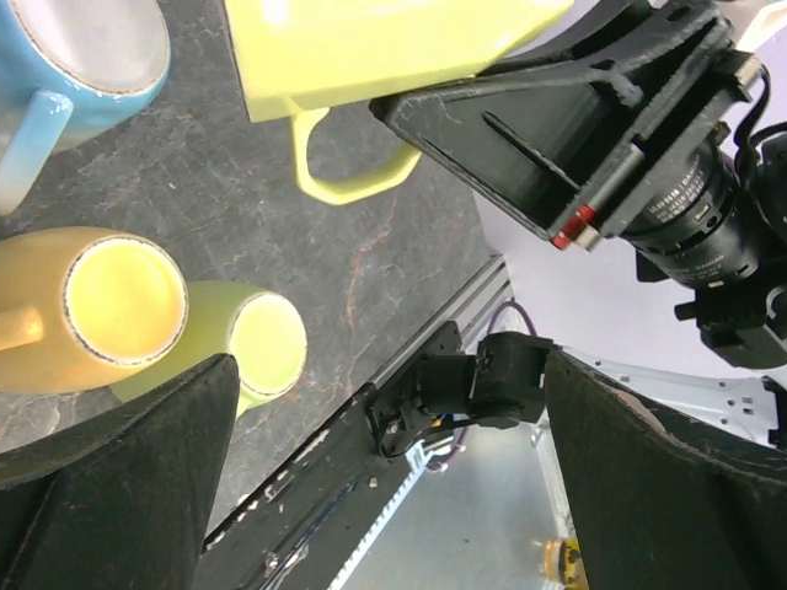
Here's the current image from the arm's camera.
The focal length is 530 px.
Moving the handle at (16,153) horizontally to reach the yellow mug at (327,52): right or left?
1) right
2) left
1) right
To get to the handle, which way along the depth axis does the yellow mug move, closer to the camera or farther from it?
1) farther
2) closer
1) farther
